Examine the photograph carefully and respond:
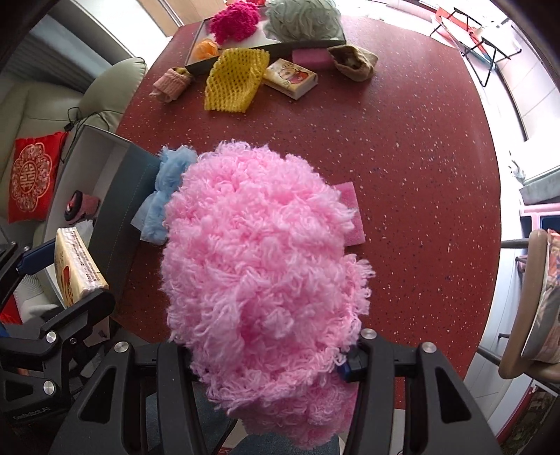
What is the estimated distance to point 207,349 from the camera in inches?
2.52

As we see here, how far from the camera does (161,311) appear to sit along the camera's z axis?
278mm

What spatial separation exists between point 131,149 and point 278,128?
7.61 inches

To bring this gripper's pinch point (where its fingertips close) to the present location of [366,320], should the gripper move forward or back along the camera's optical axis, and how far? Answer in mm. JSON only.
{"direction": "forward", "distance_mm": 100}

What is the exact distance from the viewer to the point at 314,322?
7.1 centimetres

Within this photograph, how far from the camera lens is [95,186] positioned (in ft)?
1.05

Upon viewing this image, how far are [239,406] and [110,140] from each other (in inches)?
18.72

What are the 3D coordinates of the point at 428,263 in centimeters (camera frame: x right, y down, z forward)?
(19.5, 3.1, 22.0)

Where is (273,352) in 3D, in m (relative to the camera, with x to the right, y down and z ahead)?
(0.000, 0.039, 0.067)

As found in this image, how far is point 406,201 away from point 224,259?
251 mm

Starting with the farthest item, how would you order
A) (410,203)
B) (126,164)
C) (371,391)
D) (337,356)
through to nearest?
(410,203) > (126,164) > (337,356) > (371,391)

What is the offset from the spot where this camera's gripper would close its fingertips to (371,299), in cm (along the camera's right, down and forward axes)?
(11.4, 3.5, 10.2)

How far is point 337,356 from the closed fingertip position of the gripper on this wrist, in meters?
0.06

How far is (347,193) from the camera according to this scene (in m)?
0.22

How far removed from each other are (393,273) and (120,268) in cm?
38.7

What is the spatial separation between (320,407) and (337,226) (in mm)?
75

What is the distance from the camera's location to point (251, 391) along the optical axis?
0.204ft

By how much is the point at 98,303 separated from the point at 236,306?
89mm

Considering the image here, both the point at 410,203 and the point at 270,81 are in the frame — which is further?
the point at 270,81

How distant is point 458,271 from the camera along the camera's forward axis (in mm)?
209

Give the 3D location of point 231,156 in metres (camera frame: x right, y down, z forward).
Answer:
(-0.017, -0.033, 0.081)

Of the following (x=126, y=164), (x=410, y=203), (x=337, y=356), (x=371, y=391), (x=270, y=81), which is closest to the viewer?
(x=371, y=391)

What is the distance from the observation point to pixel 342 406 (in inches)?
2.78

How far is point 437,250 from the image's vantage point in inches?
8.61

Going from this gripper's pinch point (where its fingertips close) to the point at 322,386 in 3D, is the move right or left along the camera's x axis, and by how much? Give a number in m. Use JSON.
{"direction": "right", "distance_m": 0.018}

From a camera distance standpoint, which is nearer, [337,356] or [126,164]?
[337,356]
